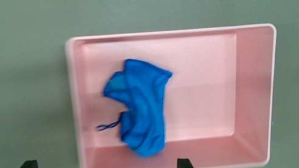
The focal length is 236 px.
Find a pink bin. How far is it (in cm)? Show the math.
Position in the image: (170, 164)
Opposite edges: (74, 110), (272, 96)
Size in pixels = √((272 − 74)² + (110 − 96)²) = 198 px
True size ≈ 32.9 cm
Depth = focal length × true size / size in pixels = 236 × 32.9 / 198 = 39.2 cm
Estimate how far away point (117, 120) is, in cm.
48.3
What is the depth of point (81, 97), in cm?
40.4
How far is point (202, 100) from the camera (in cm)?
48.1
